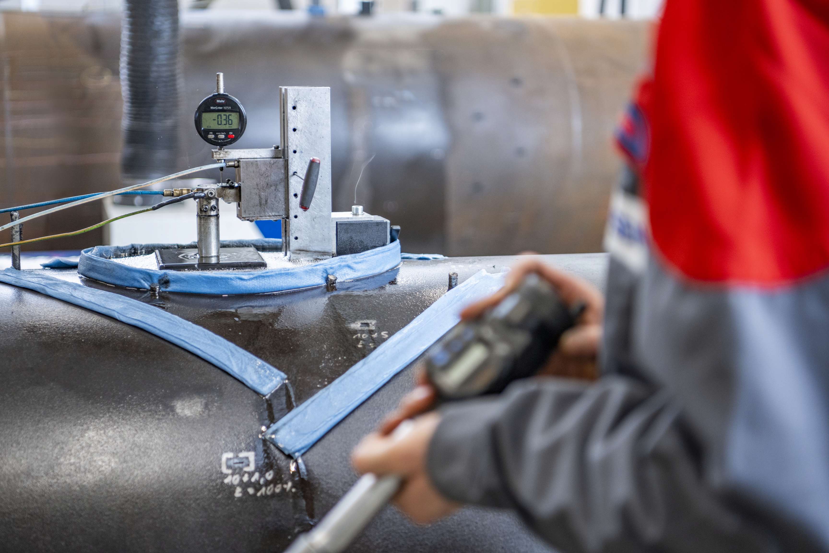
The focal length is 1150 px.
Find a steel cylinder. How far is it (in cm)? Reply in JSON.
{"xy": [207, 229], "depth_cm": 126.6}
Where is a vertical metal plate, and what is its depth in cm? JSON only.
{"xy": [298, 156], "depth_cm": 127.8}
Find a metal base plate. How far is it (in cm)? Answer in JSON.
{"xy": [223, 263], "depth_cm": 126.6}
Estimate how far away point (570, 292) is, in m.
0.751
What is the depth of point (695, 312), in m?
0.663
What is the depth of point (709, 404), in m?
0.662
